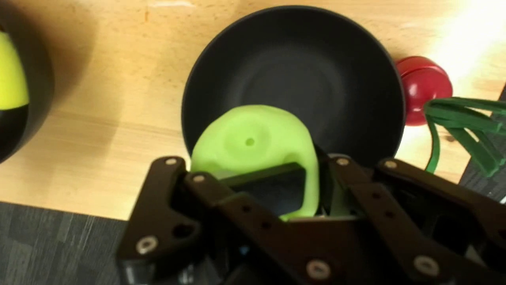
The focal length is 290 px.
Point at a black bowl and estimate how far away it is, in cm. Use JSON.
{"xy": [294, 59], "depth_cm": 26.9}
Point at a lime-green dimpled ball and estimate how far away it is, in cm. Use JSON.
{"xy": [255, 139], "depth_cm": 13.7}
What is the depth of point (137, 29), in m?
0.284
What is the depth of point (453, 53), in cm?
26.0
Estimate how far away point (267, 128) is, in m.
0.136
